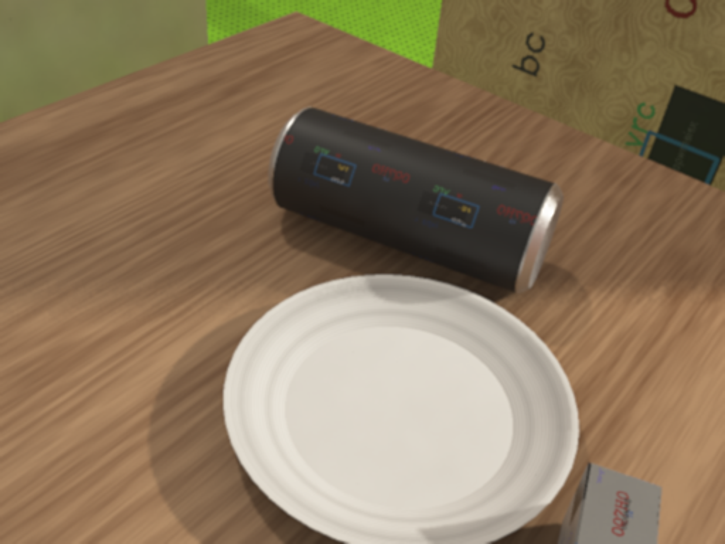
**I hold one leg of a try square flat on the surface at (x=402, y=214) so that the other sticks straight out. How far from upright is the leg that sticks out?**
74 deg

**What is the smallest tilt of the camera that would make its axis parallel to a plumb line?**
49 deg

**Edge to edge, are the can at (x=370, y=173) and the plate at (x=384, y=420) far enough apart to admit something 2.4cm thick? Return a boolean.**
False

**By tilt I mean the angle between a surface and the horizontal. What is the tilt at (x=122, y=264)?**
0 deg

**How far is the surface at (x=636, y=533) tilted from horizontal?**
0 deg

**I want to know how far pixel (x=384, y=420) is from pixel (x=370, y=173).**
11.5cm

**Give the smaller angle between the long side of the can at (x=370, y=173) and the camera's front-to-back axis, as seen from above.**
68 deg

